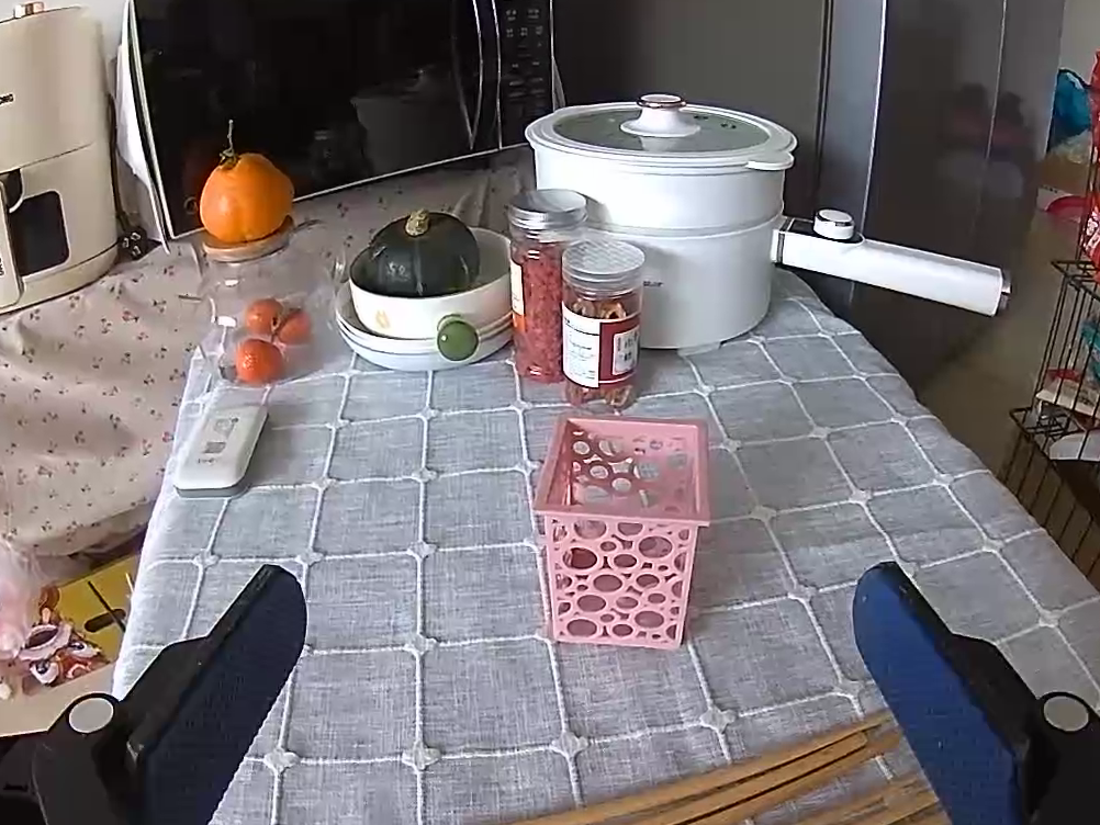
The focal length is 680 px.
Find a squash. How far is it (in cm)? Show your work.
Location: (427, 255)
Opposite edges: (359, 253), (479, 253)
Span in pixels = 479 − 359 = 120 px
True span ≈ 10.4 cm
Depth = focal length × true span / span in pixels = 680 × 10.4 / 120 = 58.9 cm
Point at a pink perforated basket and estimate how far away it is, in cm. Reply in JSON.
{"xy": [592, 518], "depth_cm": 28.9}
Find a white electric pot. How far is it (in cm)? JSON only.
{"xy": [689, 181], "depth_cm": 48.5}
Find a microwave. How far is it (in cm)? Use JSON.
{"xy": [348, 61], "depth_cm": 57.8}
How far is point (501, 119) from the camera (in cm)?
71.4
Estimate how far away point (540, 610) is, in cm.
36.2
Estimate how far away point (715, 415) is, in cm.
51.2
